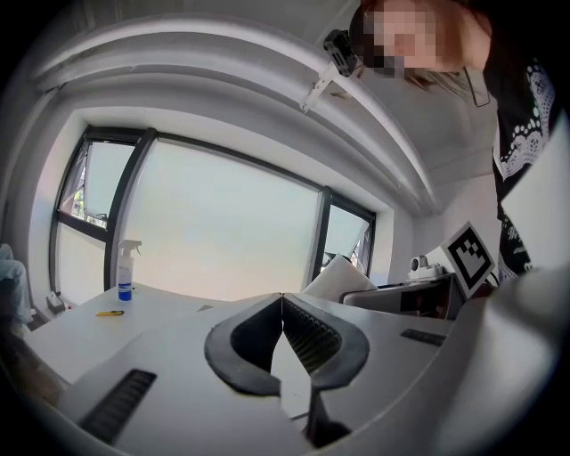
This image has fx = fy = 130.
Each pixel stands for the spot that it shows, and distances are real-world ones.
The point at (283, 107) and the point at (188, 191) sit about 88.5 cm from each other.
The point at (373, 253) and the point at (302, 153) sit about 143.8 cm from each other.
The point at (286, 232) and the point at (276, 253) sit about 20.1 cm from each other.
